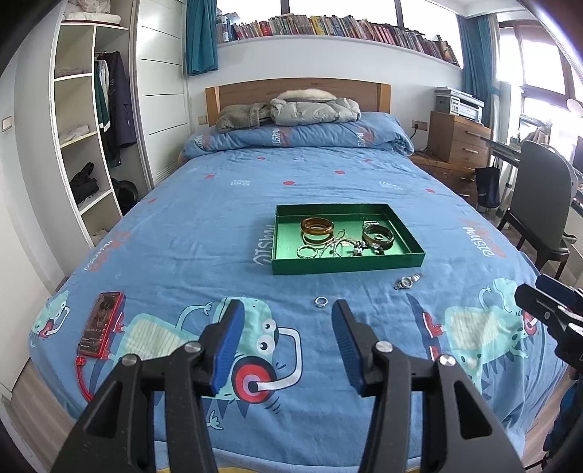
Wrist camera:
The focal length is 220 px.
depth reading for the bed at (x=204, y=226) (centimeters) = 55.9
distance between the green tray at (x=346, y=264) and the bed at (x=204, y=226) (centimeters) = 37.6
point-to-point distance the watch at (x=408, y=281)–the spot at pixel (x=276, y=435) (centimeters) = 33.0
